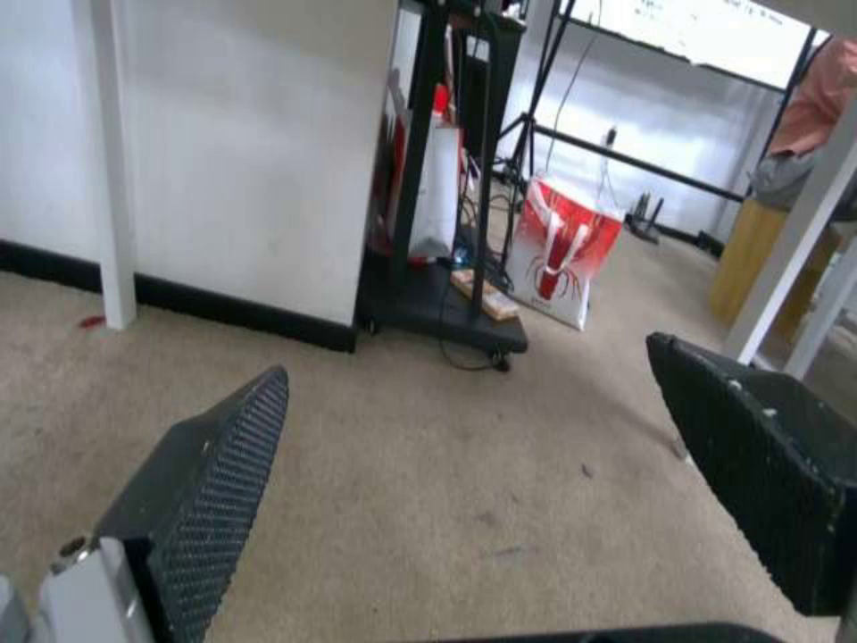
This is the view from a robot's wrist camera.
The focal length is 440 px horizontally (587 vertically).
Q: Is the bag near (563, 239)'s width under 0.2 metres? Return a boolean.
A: False
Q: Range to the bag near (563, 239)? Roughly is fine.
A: 1.3 metres.
